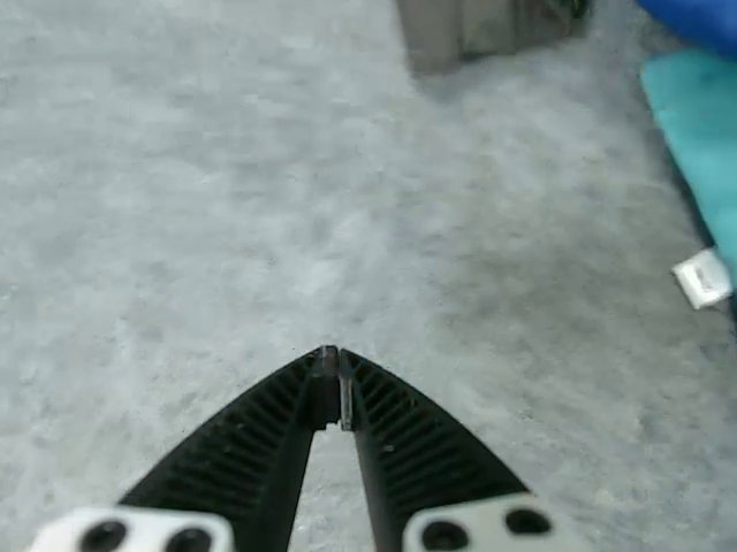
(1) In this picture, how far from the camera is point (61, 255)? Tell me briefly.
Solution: The distance from the camera to point (61, 255) is 177 mm.
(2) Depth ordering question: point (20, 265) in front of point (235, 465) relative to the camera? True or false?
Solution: False
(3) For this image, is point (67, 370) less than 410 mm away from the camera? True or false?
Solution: True
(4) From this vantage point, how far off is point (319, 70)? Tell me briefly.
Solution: Point (319, 70) has a depth from the camera of 160 mm.
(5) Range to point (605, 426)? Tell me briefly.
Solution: The camera depth at point (605, 426) is 168 mm.
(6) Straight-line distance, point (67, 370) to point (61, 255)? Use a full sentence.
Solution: The vector from point (67, 370) to point (61, 255) has a length of 40 mm.
